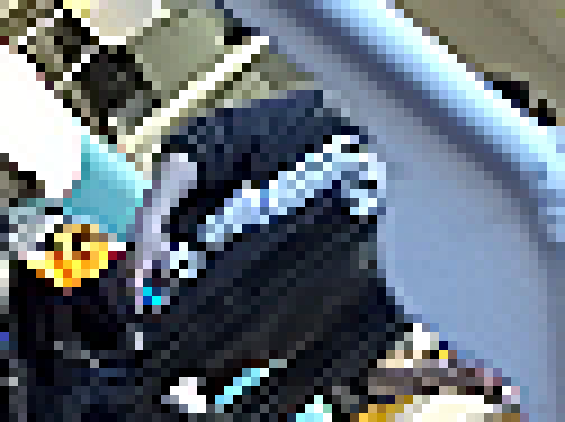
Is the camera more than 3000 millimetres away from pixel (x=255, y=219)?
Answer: No
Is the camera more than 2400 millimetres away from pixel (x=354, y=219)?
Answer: No
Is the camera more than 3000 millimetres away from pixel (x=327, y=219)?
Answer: No
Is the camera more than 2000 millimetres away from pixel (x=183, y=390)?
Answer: No
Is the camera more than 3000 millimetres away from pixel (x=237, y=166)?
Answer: No
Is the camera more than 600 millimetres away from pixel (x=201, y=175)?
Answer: Yes
